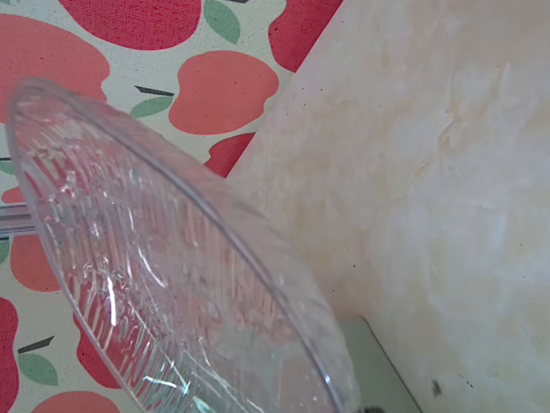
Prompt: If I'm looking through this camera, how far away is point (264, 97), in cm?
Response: 59.7

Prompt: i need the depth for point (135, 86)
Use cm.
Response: 54.2

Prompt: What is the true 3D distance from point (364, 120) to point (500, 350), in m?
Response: 0.231

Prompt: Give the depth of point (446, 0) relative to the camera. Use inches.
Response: 11.5

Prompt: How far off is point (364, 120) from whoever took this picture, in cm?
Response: 40.1

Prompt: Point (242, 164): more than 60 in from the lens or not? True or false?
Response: false

